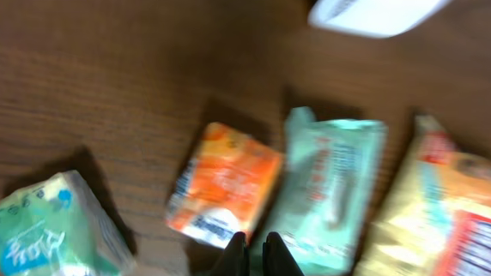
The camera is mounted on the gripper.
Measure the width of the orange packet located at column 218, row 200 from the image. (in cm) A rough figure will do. 6 cm
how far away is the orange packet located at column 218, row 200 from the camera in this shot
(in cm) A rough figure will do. 17 cm
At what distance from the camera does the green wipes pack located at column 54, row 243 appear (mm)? 146 mm
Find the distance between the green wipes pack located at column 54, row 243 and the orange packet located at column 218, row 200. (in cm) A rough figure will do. 9 cm
